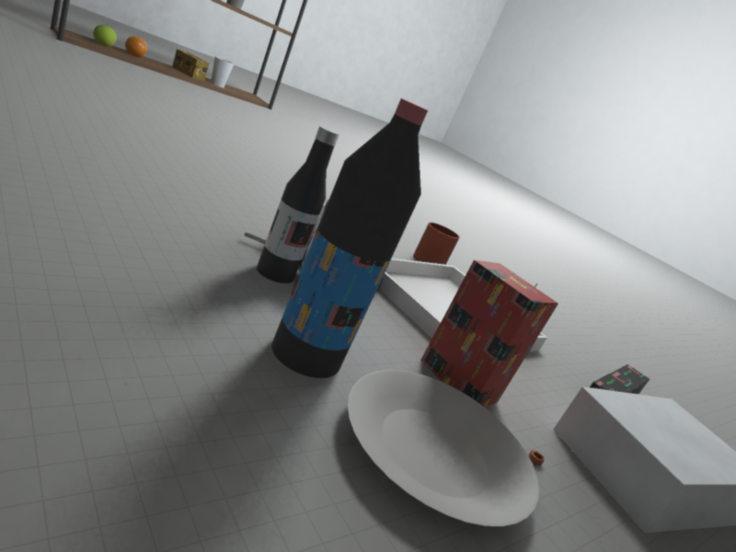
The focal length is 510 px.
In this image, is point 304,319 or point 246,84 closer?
point 304,319

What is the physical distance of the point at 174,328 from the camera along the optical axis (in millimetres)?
555

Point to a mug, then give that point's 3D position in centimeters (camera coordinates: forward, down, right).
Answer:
(436, 245), at (110.8, -6.7, 14.9)

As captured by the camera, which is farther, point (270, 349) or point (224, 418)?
point (270, 349)

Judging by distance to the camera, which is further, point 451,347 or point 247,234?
point 247,234

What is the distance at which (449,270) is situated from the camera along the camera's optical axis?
3.591ft

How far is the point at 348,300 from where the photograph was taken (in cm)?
54.2

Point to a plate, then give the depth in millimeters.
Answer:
(443,448), 552 millimeters

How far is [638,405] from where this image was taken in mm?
691

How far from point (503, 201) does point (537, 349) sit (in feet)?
6.290

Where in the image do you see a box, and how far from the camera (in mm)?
(652,459), 575 mm

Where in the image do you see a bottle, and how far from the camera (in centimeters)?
[352,247], 51.8 centimeters

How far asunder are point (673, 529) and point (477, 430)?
0.834ft

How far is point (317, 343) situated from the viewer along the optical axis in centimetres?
56.0

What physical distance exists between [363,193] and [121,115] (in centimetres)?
97.7

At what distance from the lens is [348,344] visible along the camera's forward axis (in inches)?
22.94

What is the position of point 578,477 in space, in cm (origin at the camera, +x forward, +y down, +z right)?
(61.5, 24.3, 25.3)

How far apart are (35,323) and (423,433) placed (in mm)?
403

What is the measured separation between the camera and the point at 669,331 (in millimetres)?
1528

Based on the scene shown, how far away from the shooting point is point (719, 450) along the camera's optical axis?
0.666m

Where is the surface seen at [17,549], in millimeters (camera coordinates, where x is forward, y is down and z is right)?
(302, 162, -207)
